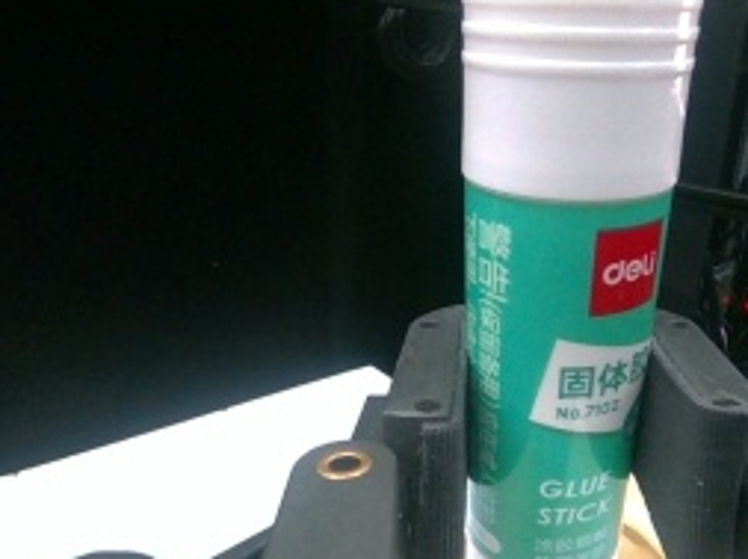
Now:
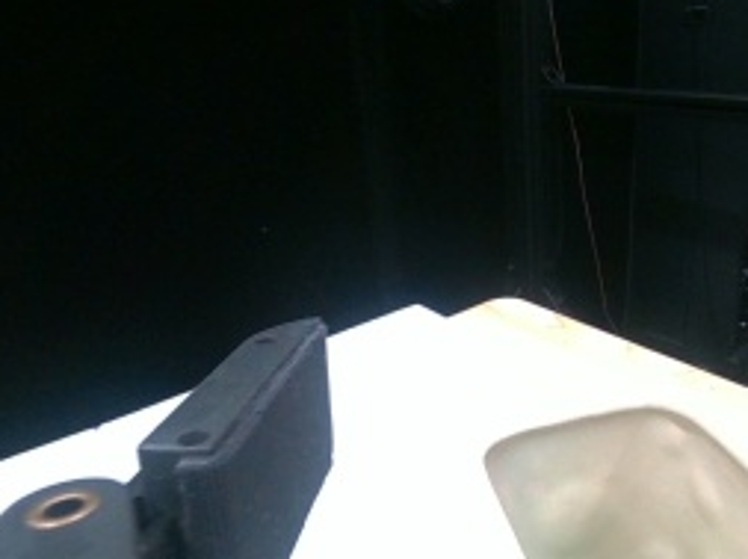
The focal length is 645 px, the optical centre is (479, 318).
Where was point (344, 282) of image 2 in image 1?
[297, 326]
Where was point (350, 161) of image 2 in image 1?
[316, 206]
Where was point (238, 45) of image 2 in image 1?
[216, 83]
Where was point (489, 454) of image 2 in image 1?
hidden
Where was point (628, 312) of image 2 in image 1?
hidden
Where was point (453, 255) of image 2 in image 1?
[410, 309]
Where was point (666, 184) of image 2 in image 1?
hidden
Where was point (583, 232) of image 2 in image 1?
hidden
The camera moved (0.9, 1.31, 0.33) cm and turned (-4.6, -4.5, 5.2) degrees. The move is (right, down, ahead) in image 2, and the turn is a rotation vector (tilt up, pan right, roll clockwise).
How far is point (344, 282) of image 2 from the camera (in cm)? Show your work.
In image 1: (297, 326)
Lens distortion: small
Without the rotation = (297, 326) rotated by (4.6, 4.5, -5.2) degrees = (349, 288)
Disparity in y = 288 − 282 = 6 px, too small to triangulate
Depth by eye ≈ 132.2 cm
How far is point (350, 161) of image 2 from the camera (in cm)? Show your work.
In image 1: (316, 206)
Lens distortion: small
Without the rotation = (316, 206) rotated by (4.6, 4.5, -5.2) degrees = (355, 167)
Disparity in y = 167 − 161 = 6 px, too small to triangulate
Depth by eye ≈ 125.7 cm
